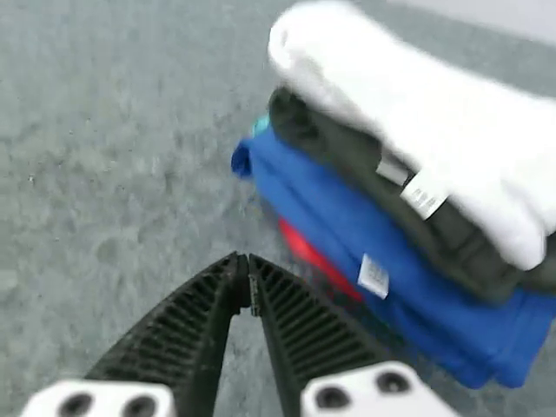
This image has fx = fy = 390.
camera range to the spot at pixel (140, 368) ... 3.3 inches
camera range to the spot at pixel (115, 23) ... 11.9 inches
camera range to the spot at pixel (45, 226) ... 8.5 inches
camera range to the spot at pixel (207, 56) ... 12.2 inches
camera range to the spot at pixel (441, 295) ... 6.4 inches
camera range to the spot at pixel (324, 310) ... 4.0 inches
